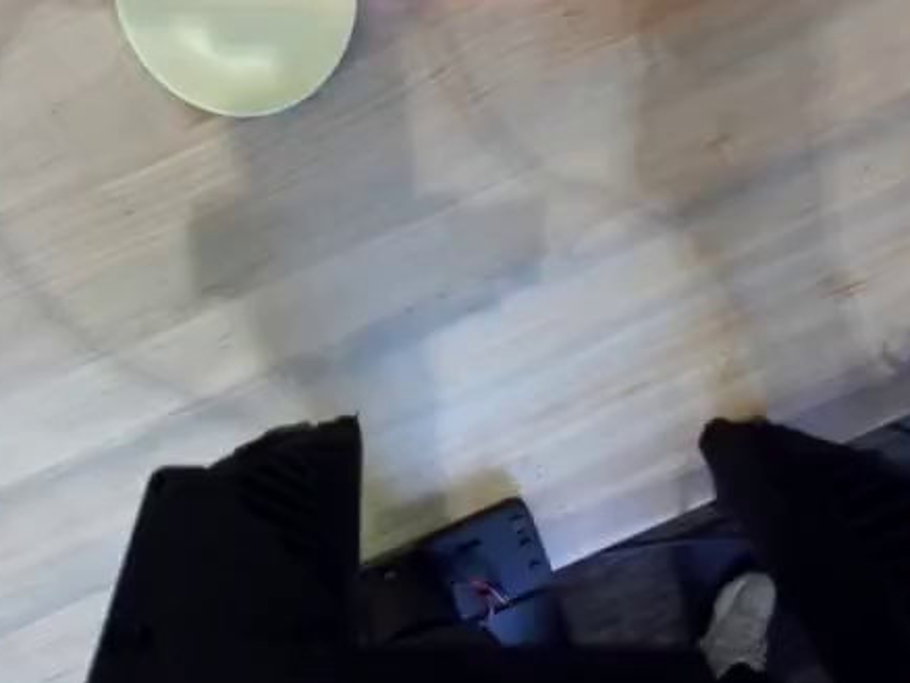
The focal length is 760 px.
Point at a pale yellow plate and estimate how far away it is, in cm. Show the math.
Pixel: (239, 42)
Edge pixels: (138, 59), (341, 59)
Size in pixels = 341 − 138 = 203 px
Real size ≈ 10.0 cm
Depth = focal length × real size ÷ size in pixels = 760 × 10.0 ÷ 203 = 37.4 cm
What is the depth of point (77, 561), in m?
0.470
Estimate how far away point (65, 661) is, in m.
0.496
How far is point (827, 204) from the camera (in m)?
0.459
